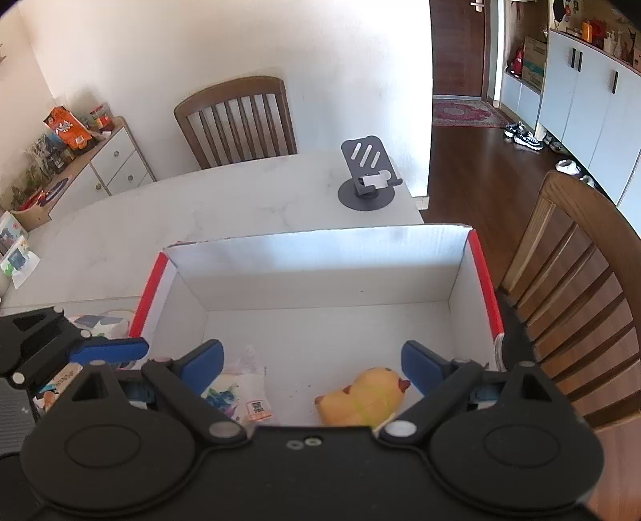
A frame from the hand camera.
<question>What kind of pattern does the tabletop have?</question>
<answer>The tabletop has a pale, marble-like pattern with faint veins.</answer>
<question>Say the depth of the spot @ <230, 391>. (in m) Leave out the unit.</question>
<answer>0.227</answer>
<question>In this picture, how far from the camera is point <427, 215> (m)? Leave out the unit.</question>
<answer>1.439</answer>
<question>Range to the box @ <320, 261> (m)? Leave out the unit.</question>
<answer>0.257</answer>
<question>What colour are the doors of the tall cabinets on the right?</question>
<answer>The cabinet doors are white.</answer>
<question>Depth to the yellow toy @ <367, 394>, please. (in m) Leave out the unit.</question>
<answer>0.211</answer>
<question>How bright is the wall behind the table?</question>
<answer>The wall is brightly lit, with its right side looking almost pure white.</answer>
